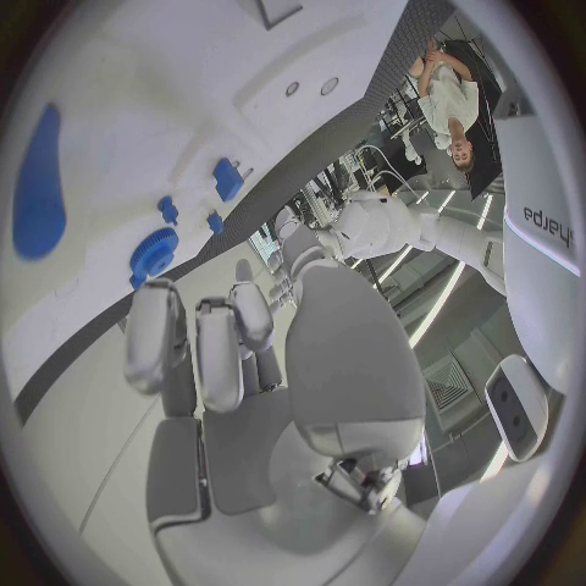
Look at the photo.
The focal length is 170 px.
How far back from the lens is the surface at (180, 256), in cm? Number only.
25.9
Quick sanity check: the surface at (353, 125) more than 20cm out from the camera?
Yes
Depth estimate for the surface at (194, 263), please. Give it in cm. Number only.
39.0
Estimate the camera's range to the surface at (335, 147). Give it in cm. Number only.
37.1
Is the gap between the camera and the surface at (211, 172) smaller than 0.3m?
Yes
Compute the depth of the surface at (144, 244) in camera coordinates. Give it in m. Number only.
0.129
